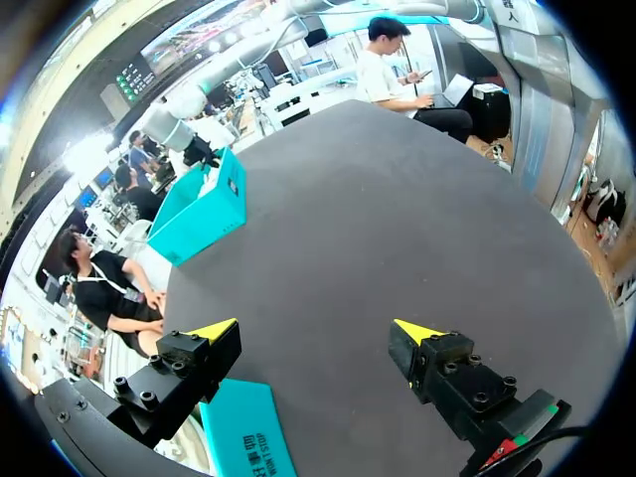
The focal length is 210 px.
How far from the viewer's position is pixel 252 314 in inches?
14.51

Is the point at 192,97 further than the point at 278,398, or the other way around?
the point at 192,97

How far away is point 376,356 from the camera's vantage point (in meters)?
0.252

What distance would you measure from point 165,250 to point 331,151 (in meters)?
0.601

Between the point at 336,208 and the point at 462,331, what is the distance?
1.134 ft

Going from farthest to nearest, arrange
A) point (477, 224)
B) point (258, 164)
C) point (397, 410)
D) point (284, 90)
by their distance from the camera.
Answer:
point (284, 90)
point (258, 164)
point (477, 224)
point (397, 410)

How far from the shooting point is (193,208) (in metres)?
0.464

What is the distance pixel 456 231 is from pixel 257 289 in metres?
0.391

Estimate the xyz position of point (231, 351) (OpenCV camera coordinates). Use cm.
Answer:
(-4.4, 5.6, 9.2)

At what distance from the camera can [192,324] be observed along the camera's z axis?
0.407 meters

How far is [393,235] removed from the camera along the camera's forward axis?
36.0 cm

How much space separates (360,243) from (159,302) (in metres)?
1.042

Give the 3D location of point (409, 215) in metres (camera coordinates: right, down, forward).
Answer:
(0.179, -0.053, 0.370)

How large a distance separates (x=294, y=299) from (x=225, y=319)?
0.161m

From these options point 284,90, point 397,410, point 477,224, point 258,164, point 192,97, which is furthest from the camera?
point 284,90

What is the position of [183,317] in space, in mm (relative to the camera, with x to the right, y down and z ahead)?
(-335, 188, 431)

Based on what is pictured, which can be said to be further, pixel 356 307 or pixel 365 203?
pixel 365 203

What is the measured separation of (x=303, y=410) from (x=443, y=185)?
0.491 meters

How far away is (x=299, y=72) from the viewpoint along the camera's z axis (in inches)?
155.35

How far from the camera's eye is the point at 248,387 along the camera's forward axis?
230 mm

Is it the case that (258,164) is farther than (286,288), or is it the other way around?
(258,164)

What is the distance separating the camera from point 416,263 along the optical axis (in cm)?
31.0

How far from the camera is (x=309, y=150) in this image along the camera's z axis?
68.1cm
